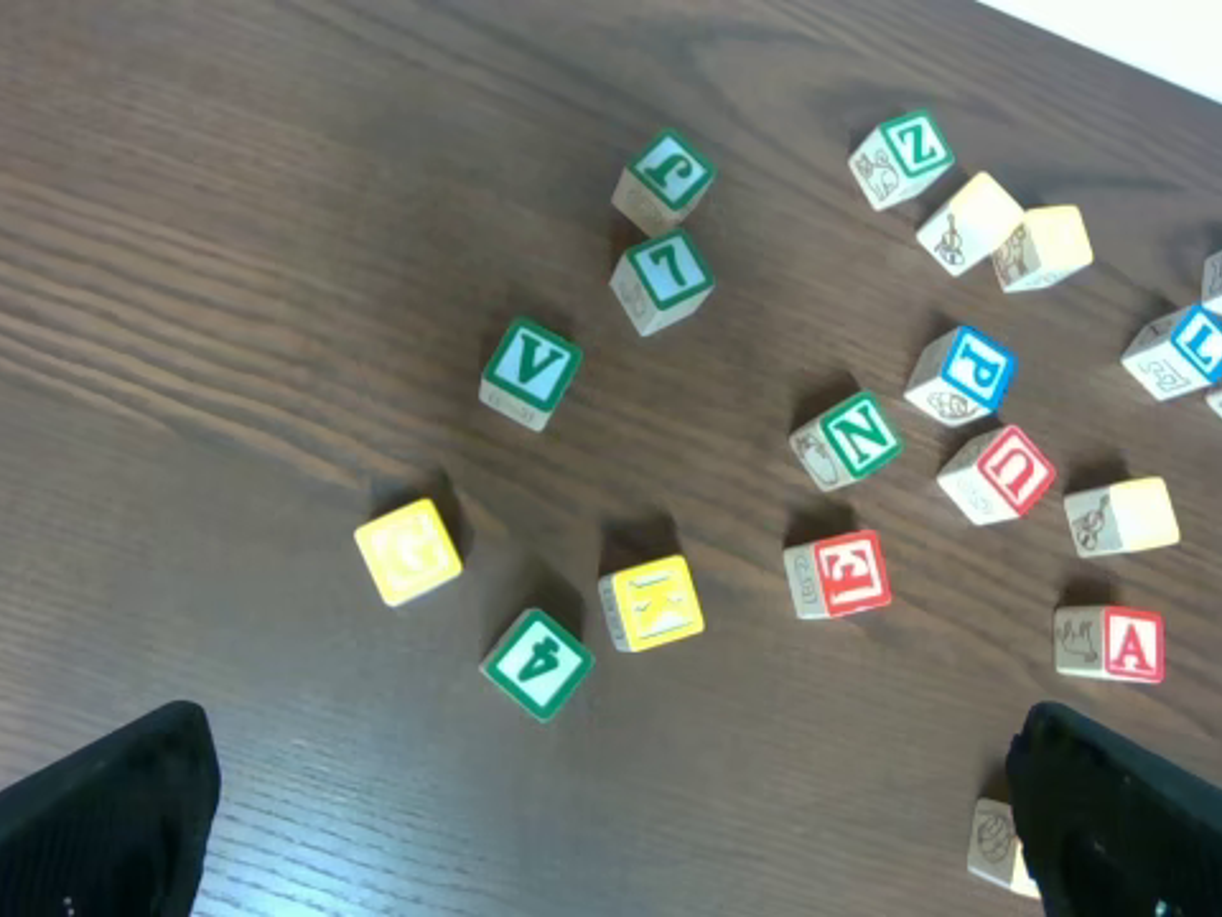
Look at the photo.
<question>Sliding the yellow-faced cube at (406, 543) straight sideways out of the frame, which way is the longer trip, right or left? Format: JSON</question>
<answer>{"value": "right"}</answer>
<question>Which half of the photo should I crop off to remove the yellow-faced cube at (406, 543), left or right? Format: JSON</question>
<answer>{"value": "left"}</answer>
